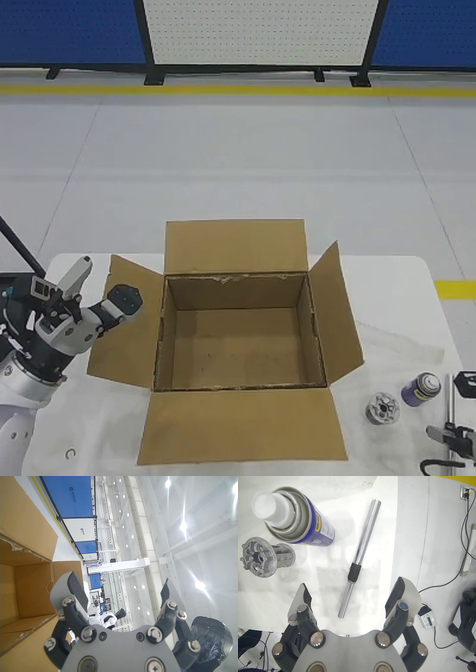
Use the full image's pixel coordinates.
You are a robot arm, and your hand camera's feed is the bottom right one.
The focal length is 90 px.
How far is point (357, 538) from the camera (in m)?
0.164
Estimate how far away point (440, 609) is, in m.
0.865
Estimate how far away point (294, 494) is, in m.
0.065
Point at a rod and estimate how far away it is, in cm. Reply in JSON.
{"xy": [366, 535], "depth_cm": 15.4}
